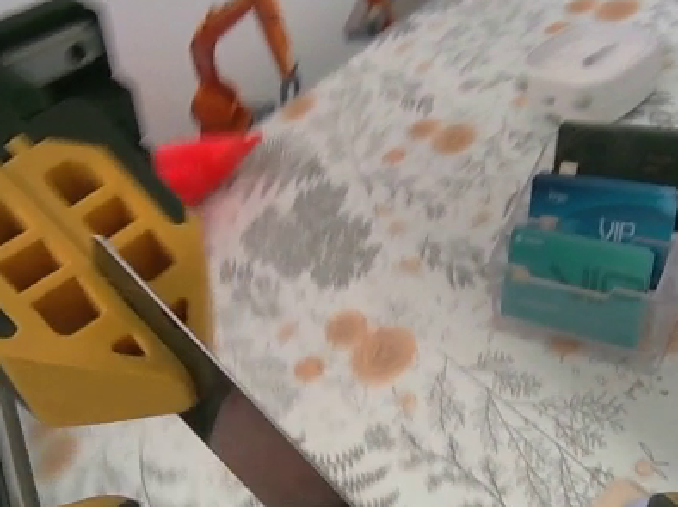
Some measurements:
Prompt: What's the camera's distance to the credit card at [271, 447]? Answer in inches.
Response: The credit card at [271, 447] sits about 5.6 inches away.

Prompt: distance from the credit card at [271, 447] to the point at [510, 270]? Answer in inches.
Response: 11.7 inches or so.

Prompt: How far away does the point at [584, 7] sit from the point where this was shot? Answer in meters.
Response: The point at [584, 7] sits about 0.639 meters away.

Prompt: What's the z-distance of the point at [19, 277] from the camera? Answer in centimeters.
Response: Approximately 14.6 centimeters.

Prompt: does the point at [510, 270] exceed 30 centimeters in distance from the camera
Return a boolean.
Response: true

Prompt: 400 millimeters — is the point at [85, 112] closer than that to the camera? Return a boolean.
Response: true

